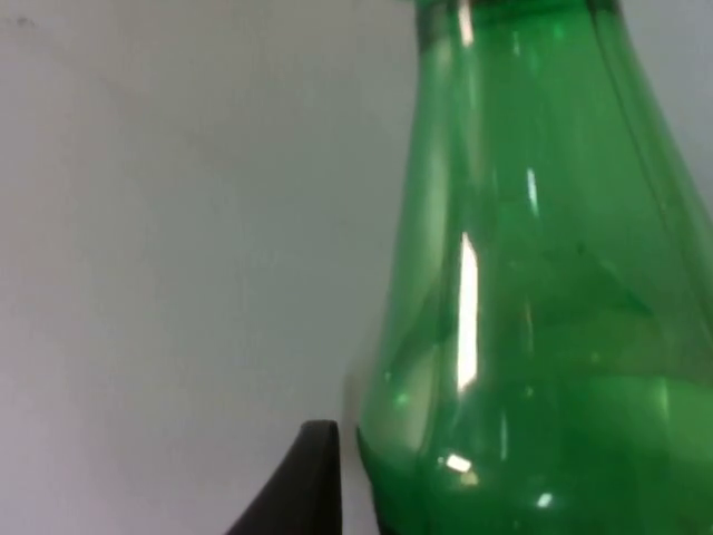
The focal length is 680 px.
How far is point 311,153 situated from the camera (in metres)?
0.12

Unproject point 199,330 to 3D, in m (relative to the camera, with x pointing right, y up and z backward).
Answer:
(-0.029, -0.009, -0.125)

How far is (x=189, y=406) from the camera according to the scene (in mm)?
128

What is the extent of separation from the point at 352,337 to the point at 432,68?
0.05 meters

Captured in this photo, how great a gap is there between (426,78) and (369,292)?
39 millimetres

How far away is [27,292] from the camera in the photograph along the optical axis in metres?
0.12

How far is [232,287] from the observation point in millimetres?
124

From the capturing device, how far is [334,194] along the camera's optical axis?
122 millimetres

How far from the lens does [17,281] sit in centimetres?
12.1

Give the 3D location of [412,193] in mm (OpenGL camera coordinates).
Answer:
(9, 16, -123)

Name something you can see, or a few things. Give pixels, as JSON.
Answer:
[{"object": "green bottle", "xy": [524, 290]}]

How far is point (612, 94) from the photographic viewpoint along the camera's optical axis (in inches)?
4.71

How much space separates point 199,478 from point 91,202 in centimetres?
5.5

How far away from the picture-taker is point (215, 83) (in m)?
0.12

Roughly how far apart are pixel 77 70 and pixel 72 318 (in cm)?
4.3
